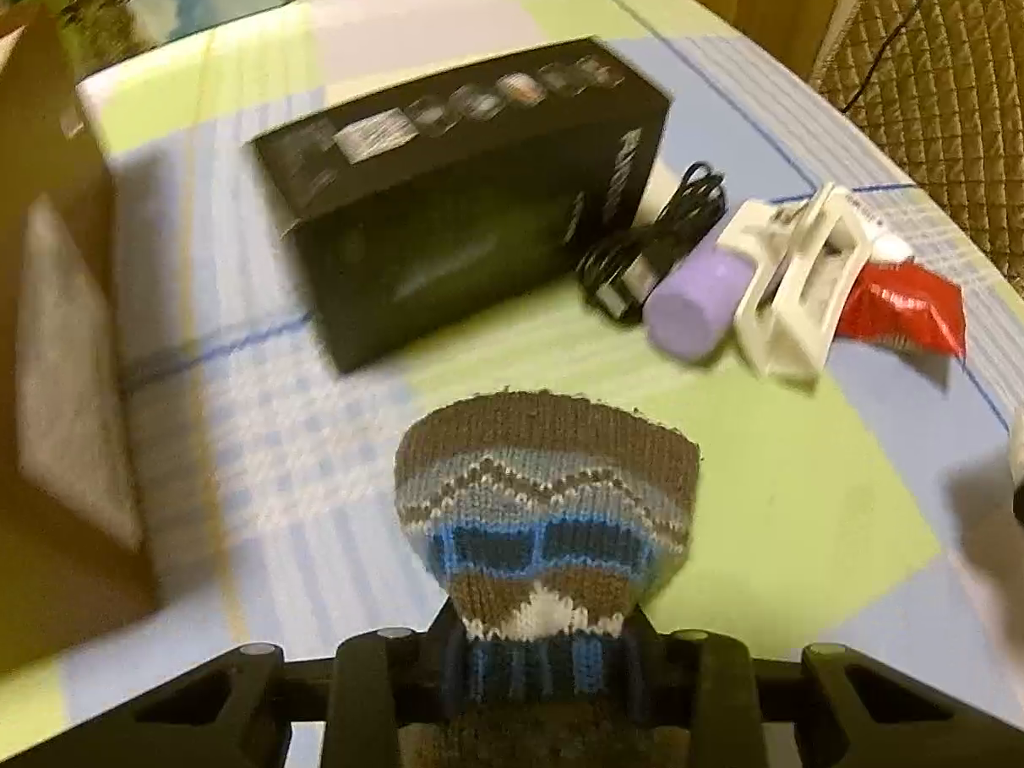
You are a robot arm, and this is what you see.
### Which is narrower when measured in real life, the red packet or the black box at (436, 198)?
the red packet

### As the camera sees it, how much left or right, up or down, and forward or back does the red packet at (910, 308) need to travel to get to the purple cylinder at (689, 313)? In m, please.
0.096m to the left, 0.010m down and 0.011m back

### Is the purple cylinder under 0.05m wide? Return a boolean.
true

